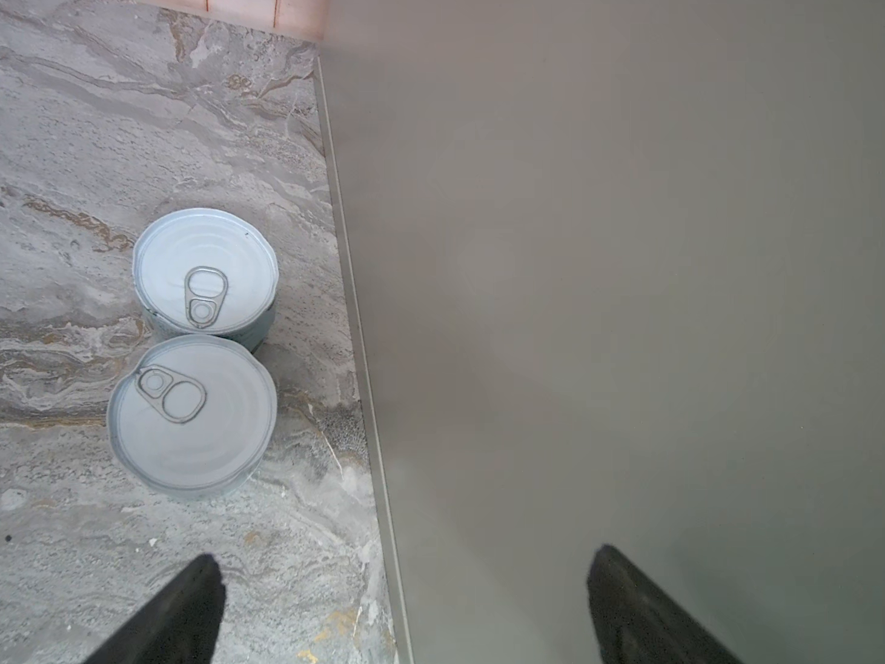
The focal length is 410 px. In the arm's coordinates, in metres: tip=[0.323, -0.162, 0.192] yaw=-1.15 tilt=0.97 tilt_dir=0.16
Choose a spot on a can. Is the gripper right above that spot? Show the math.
Can: at (205, 259)
Where the gripper would land: (296, 563)
Error right in the picture ≈ -0.075 m
Error up in the picture ≈ 0.145 m
Picture right, in the arm's axes = (cos(yaw), sin(yaw)) = (cos(-1.15), sin(-1.15)) = (0.408, -0.913)
Picture up, in the arm's axes = (-sin(yaw), cos(yaw)) = (0.913, 0.408)
Move = error right × picture right + error up × picture up = -0.075 × (0.408, -0.913) + 0.145 × (0.913, 0.408) = (0.102, 0.128) m
Goal = tip + move = (0.323, -0.162) + (0.102, 0.128) = (0.425, -0.034) m
Length of the move = √(0.102² + 0.128²) = 0.164 m
Lined up (within 0.02 m)? 0.164 ≥ 0.02, so no
